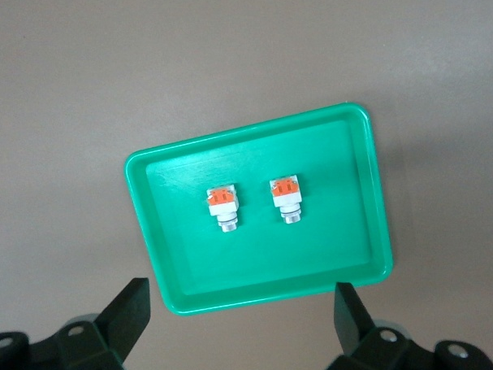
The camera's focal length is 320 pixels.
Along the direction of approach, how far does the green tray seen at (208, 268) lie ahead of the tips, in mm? ~306 millimetres
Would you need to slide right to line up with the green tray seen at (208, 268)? nope
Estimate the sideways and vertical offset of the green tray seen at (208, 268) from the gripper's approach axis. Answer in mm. 72 millimetres left / 98 millimetres down
